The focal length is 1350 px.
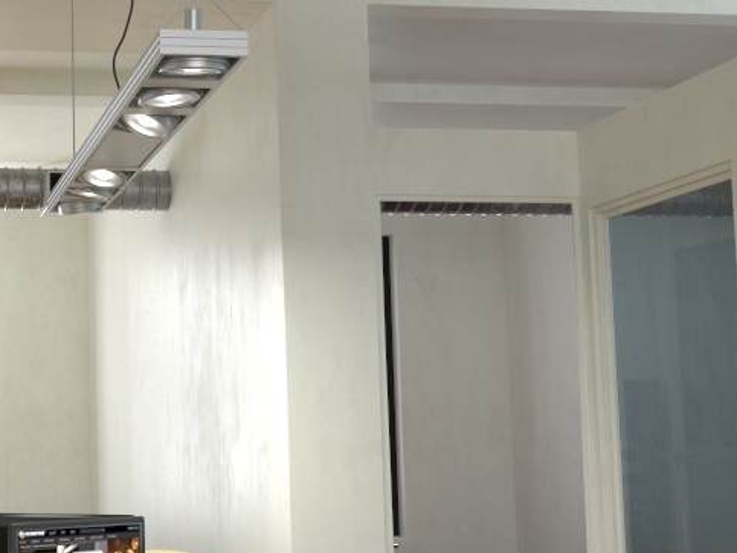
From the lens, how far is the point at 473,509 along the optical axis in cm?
1540

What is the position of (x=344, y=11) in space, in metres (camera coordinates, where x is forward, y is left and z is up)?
(8.04, 0.15, 1.52)

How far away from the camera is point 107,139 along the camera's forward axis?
222 inches

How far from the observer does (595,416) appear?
322 inches

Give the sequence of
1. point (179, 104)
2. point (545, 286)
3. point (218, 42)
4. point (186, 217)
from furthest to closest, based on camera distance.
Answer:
point (545, 286), point (186, 217), point (179, 104), point (218, 42)

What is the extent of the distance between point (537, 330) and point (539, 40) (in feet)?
18.0

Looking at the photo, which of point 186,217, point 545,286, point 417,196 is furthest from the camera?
point 545,286

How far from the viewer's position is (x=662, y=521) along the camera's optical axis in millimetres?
7706

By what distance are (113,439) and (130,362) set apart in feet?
3.74

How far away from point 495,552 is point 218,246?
749 centimetres

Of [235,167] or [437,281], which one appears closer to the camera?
[235,167]

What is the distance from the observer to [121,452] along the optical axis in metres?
12.3

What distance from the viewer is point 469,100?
1125cm

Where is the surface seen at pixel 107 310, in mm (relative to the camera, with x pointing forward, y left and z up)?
(13086, 2504, -330)

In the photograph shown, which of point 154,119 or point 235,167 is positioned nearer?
point 154,119

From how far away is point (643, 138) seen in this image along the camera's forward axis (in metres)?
7.80

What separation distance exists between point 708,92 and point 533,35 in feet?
9.63

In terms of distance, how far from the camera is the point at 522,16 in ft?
28.1

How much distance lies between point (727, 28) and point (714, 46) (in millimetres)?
445

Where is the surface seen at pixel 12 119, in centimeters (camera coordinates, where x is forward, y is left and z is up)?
(1131, 299, 136)

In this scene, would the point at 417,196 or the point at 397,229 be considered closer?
the point at 417,196

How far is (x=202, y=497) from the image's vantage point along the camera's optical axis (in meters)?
9.42

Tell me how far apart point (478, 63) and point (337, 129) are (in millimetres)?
2968
